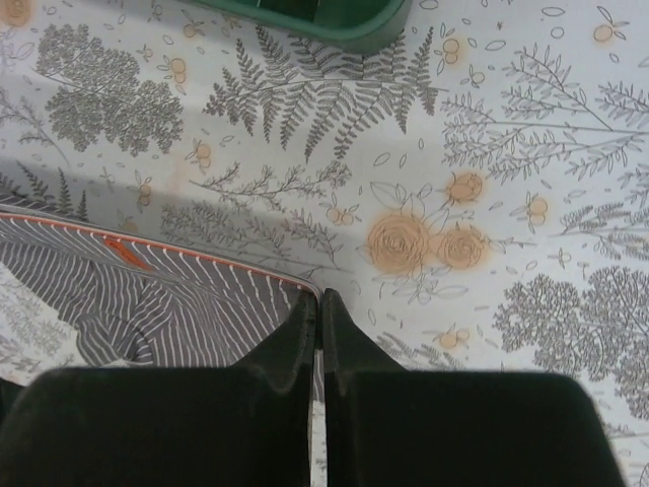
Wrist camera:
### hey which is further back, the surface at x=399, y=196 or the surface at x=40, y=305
The surface at x=40, y=305.

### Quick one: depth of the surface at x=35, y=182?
Approximately 33.2 centimeters.

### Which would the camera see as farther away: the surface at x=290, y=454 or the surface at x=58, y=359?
The surface at x=58, y=359.

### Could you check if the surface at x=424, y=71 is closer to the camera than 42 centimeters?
Yes.

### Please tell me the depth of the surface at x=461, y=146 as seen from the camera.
Approximately 24.5 centimeters.

